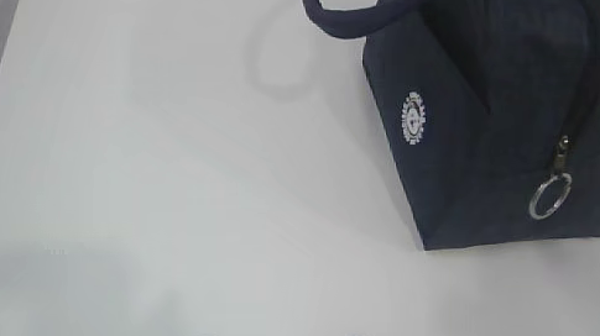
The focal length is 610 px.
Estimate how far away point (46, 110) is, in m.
0.541
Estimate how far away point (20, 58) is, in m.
0.590
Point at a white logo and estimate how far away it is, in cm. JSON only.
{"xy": [412, 116], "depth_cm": 40.0}
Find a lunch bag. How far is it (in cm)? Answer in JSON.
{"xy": [511, 58], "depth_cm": 29.7}
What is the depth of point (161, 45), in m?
0.586
